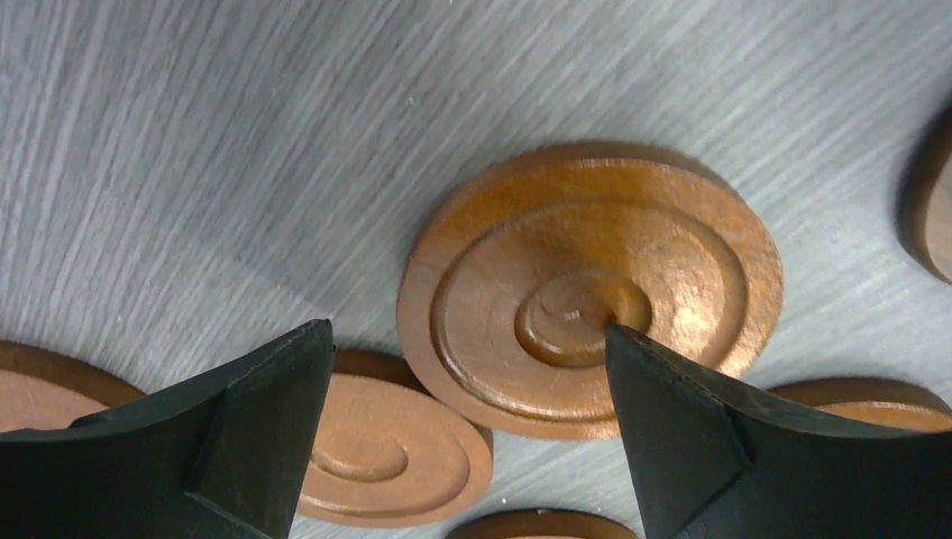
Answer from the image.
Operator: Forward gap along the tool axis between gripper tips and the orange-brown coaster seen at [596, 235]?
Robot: The orange-brown coaster seen at [596, 235] is 0.6 cm ahead.
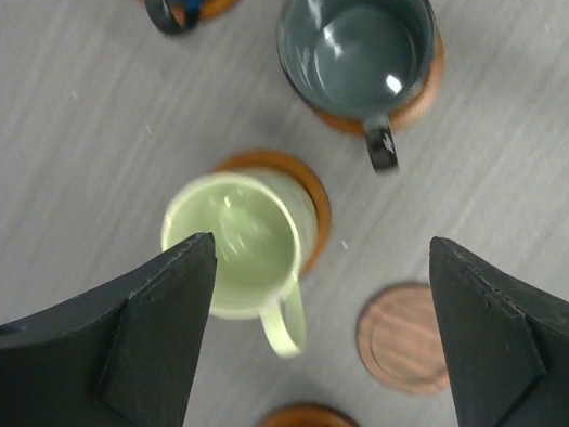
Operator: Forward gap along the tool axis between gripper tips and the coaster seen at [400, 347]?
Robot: The coaster seen at [400, 347] is 5.8 cm ahead.
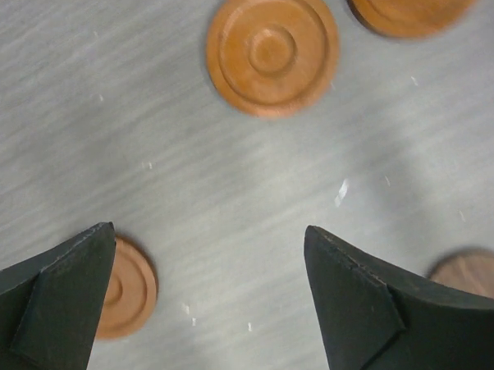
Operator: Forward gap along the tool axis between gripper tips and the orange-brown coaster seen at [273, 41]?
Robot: The orange-brown coaster seen at [273, 41] is 19.7 cm ahead.
